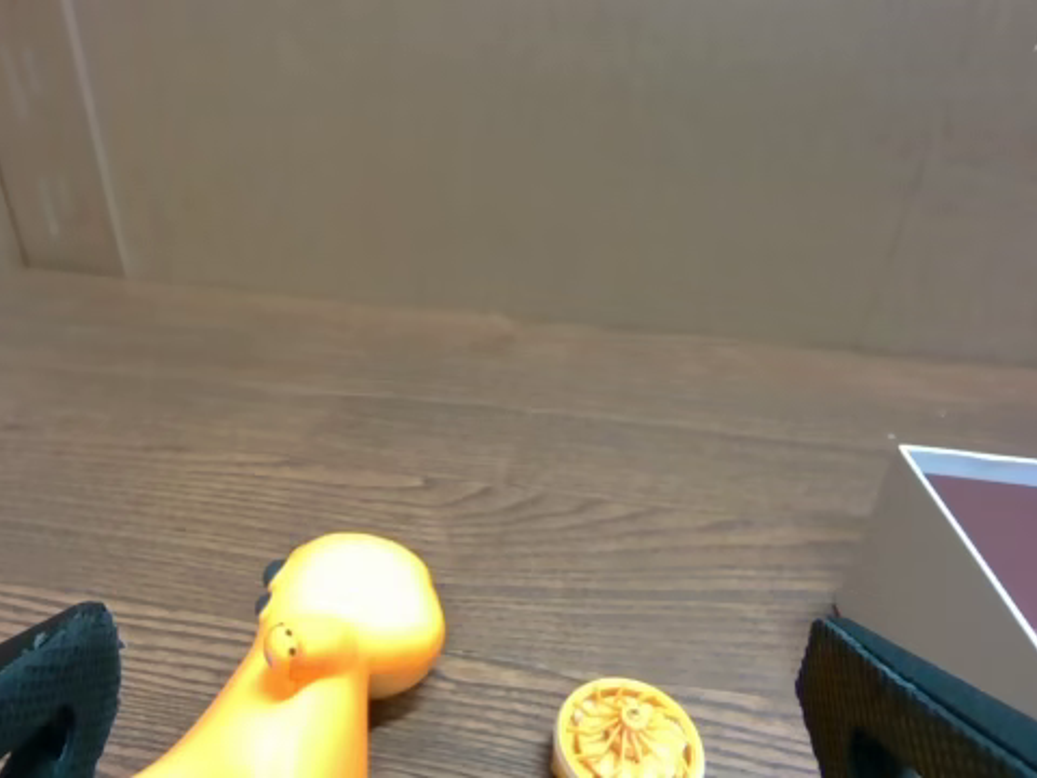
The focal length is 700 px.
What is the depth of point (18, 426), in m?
0.44
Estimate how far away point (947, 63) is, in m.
0.48
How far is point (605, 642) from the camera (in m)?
0.31
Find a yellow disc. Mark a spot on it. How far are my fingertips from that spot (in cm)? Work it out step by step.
Where the fingertips would meet: pixel (457, 640), depth ≈ 9.5 cm
Yellow disc: pixel (629, 727), depth ≈ 24.9 cm
Ahead = object depth - fingertip depth = 24.9 - 9.5 = 15.4 cm
Right of the fingertips ≈ 6.0 cm
Down from the fingertips ≈ 8.6 cm
Straight-line distance = √(ahead² + right² + down²) = √(15.4² + 6.0² + 8.6²) = 18.6 cm
